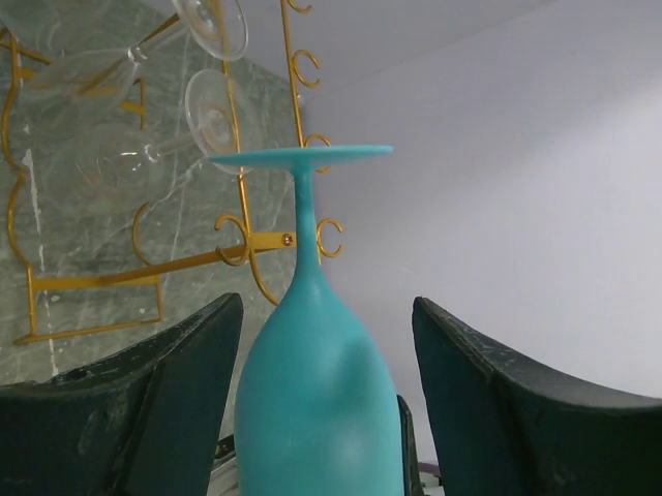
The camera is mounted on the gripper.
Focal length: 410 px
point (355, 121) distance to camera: 968mm
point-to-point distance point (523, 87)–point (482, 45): 124mm
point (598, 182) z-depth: 721mm
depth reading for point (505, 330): 809mm
